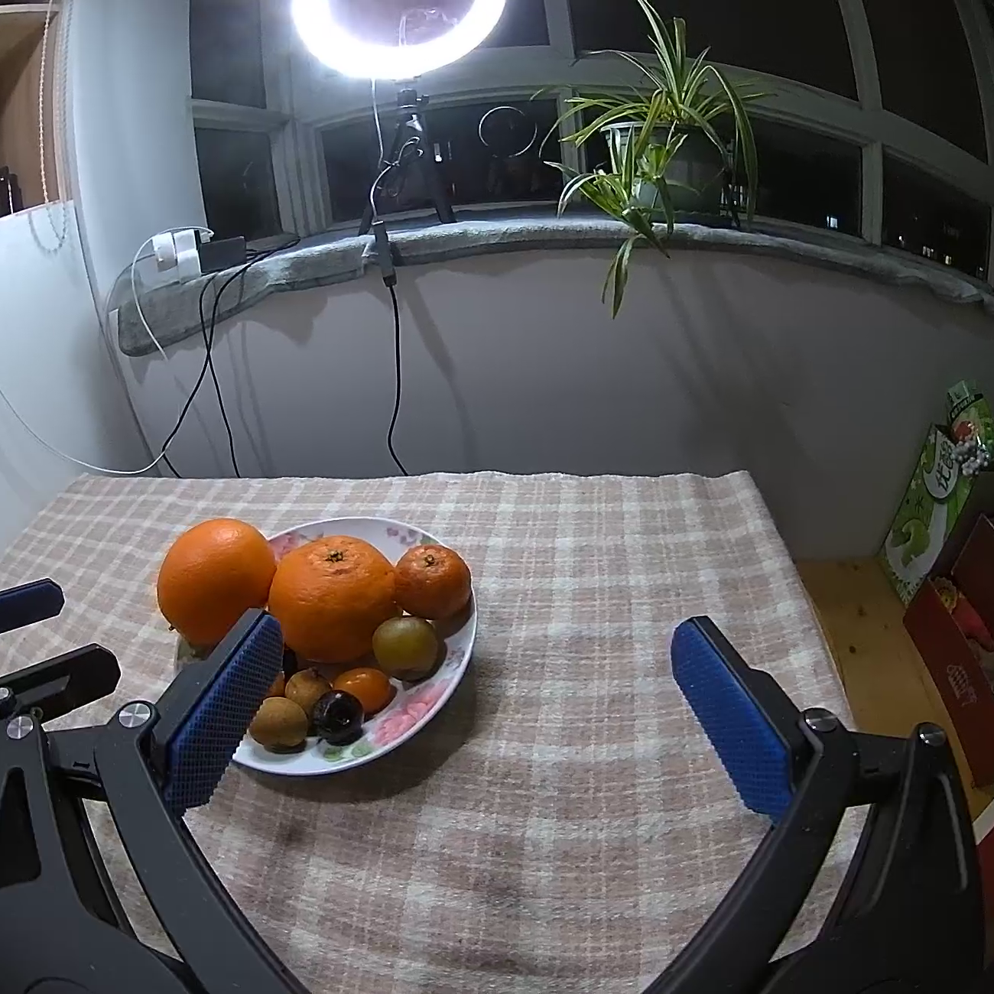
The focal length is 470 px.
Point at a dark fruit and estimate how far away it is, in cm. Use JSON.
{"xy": [337, 714], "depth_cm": 18.2}
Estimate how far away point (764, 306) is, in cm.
39.8
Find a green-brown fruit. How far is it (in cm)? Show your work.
Location: (405, 646)
Edges: (372, 649), (445, 649)
Size in the image = 445 - 372 = 73 px
Physical size: about 3.4 cm
Depth = focal length * physical size / size in the image = 470 * 3.4 / 73 = 21.9 cm
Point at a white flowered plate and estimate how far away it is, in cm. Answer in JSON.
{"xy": [429, 700], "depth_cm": 19.4}
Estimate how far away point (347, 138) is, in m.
0.991
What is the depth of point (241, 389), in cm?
55.6
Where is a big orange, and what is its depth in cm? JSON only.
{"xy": [213, 578], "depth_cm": 20.7}
